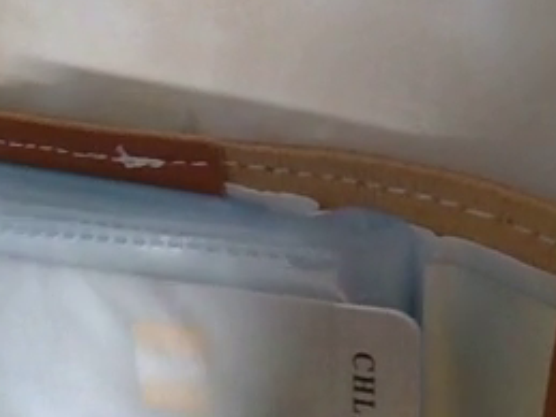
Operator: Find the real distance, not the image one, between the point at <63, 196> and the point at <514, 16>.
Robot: 5.4 cm
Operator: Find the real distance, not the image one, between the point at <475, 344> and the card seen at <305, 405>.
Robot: 1.8 cm
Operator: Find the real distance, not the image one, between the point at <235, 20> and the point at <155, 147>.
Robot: 1.8 cm
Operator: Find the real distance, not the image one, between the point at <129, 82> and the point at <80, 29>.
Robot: 0.9 cm
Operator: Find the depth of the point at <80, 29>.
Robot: 10.7 cm
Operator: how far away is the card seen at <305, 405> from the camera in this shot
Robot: 8.7 cm
